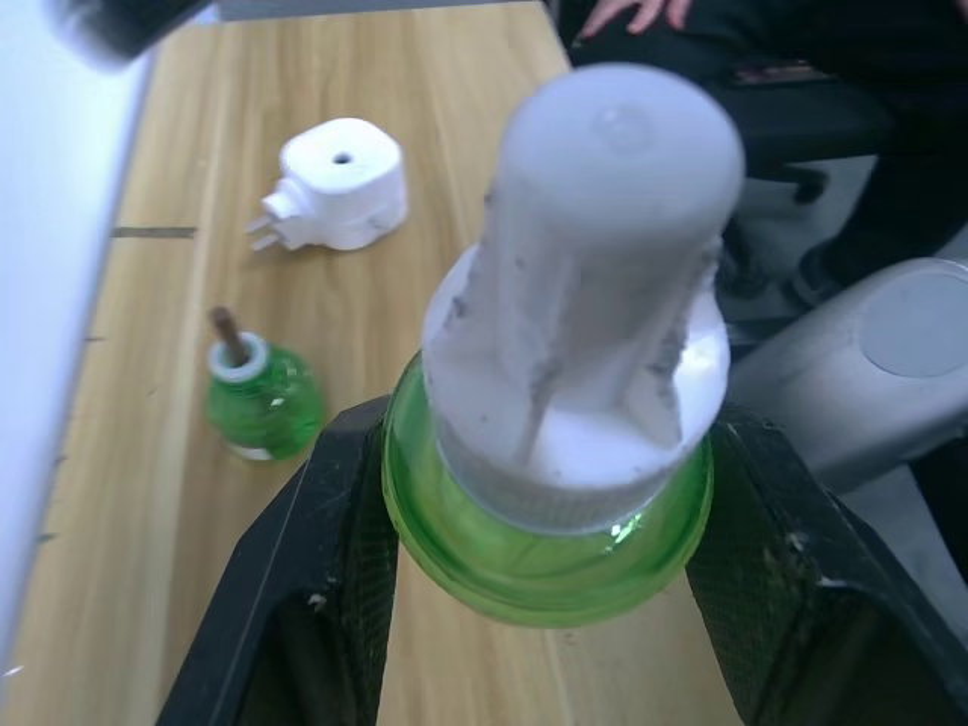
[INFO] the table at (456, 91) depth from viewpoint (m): 0.42
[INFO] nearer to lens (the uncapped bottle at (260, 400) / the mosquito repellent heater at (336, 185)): uncapped bottle
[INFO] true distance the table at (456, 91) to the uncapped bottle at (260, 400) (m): 0.29
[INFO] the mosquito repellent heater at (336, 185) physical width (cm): 7
